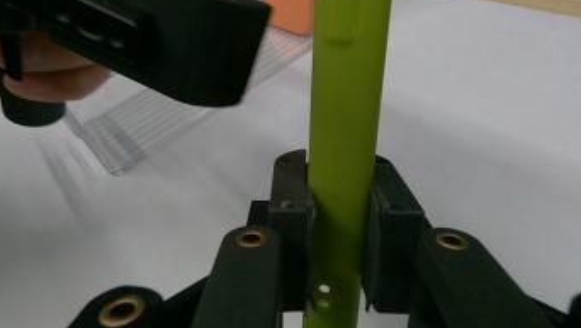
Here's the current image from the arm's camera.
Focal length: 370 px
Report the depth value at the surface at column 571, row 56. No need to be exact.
approx. 28 cm
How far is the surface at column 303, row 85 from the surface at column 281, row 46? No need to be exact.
approx. 8 cm
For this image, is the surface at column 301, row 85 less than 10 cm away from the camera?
no
